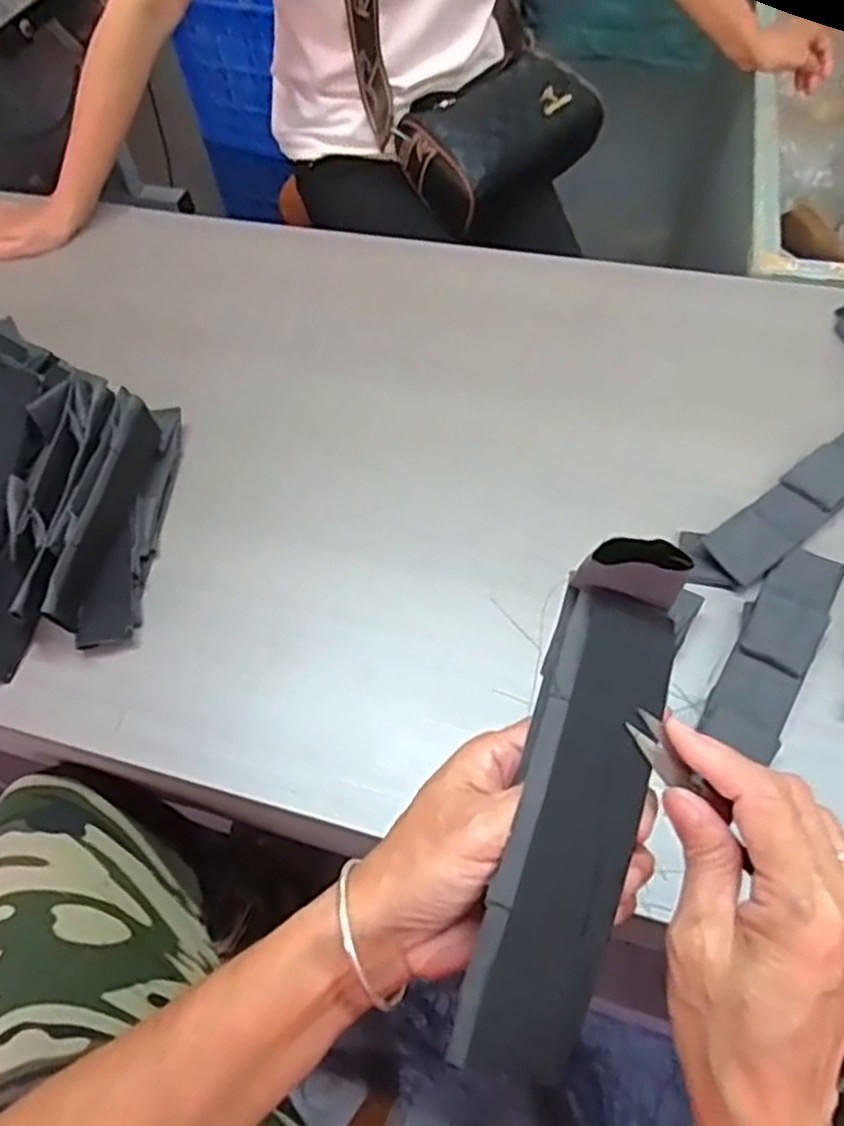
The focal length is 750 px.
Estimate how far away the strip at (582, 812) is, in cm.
28.9
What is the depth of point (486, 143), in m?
0.870
